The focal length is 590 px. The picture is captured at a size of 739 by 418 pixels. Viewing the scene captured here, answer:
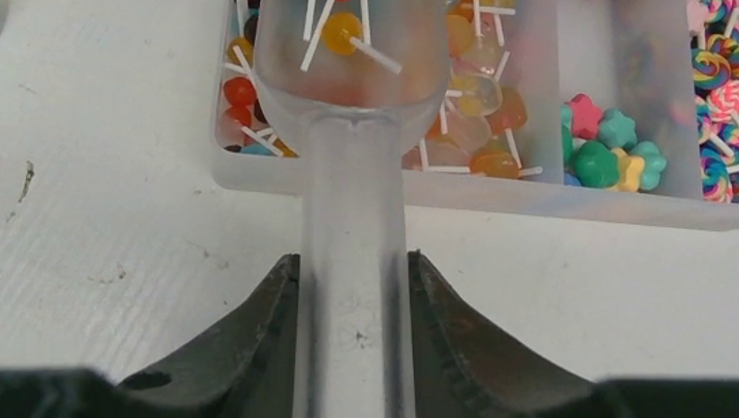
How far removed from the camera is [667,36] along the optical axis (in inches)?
11.88

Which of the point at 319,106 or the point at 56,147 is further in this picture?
the point at 56,147

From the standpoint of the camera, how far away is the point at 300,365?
11.9 centimetres

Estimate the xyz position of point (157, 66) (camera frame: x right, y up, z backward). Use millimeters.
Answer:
(-99, 67, -271)

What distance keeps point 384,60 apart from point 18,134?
182 millimetres

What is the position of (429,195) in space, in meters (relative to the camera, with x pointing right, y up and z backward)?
(0.028, 0.007, -0.278)

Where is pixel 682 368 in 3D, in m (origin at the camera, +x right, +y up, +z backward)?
(0.164, -0.083, -0.310)

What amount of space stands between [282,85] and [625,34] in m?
0.251

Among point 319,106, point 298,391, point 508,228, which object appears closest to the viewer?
point 298,391

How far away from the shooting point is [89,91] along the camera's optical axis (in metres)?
0.261

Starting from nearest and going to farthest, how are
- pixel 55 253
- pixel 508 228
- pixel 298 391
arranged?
pixel 298 391 < pixel 55 253 < pixel 508 228

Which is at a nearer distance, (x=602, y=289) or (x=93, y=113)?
(x=93, y=113)

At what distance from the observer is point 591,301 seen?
0.997 ft

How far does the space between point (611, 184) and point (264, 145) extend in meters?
0.163

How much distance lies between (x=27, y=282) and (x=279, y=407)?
0.649ft

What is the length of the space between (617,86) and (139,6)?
257mm

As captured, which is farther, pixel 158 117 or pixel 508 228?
pixel 508 228

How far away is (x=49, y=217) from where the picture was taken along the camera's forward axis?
0.810 ft

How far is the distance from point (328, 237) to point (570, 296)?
20.6 cm

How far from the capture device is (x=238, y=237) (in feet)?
0.870

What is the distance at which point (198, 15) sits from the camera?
0.922 ft

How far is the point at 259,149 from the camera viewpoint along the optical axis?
26.7 cm

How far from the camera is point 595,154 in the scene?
276mm
